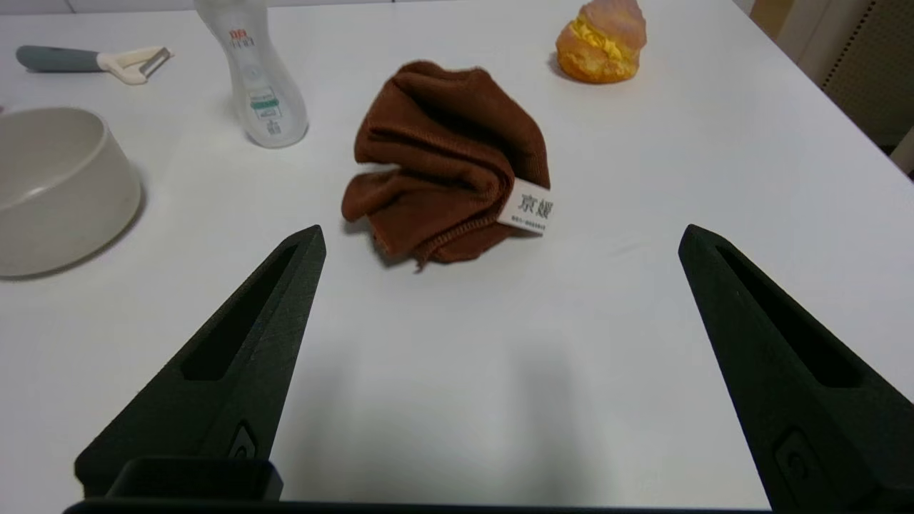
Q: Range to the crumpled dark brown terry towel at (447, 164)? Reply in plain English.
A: That's 24.9 cm.
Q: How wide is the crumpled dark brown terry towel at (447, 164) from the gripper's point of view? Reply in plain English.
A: The crumpled dark brown terry towel at (447, 164): about 11.5 cm.
